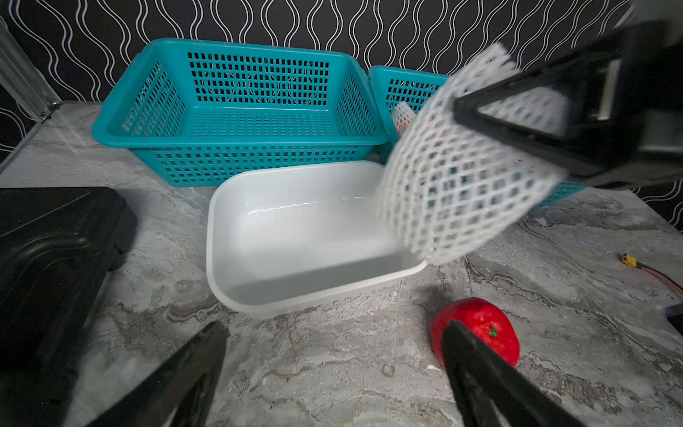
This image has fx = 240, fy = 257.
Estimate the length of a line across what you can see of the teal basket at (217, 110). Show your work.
Real size ≈ 34.2 cm
Edge pixels: (101, 107), (383, 128)
Size in pixels = √((383 - 101)² + (128 - 107)²) = 283 px
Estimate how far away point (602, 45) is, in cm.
12.7
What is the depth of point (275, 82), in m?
0.46
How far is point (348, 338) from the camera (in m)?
0.26
